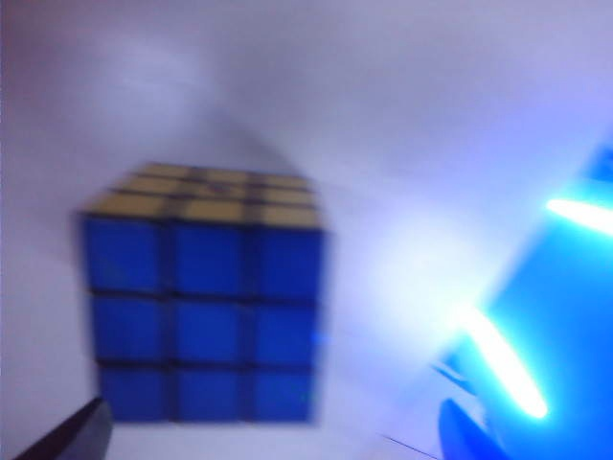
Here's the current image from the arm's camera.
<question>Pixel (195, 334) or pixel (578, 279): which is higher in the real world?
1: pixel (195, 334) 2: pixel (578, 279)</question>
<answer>1</answer>
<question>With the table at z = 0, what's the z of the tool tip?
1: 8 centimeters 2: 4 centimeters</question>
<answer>1</answer>
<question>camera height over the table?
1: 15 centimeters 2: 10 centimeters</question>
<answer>1</answer>
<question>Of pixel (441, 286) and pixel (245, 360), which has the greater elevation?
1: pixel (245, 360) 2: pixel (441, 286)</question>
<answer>1</answer>
